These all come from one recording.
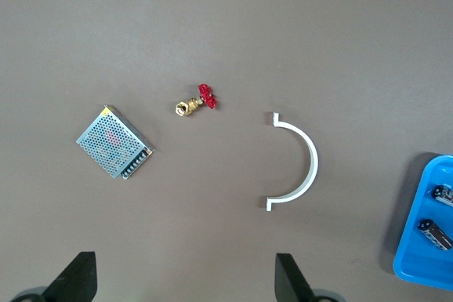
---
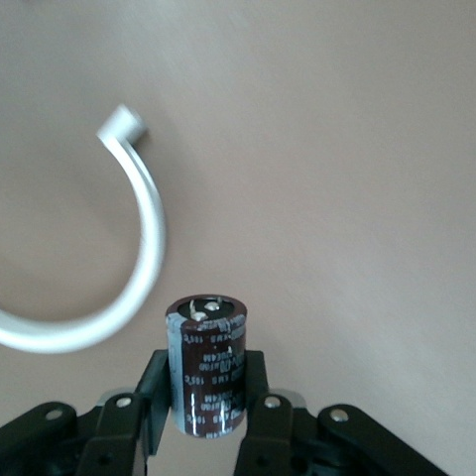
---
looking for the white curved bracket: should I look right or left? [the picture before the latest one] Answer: Right.
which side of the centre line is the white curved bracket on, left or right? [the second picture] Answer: Left.
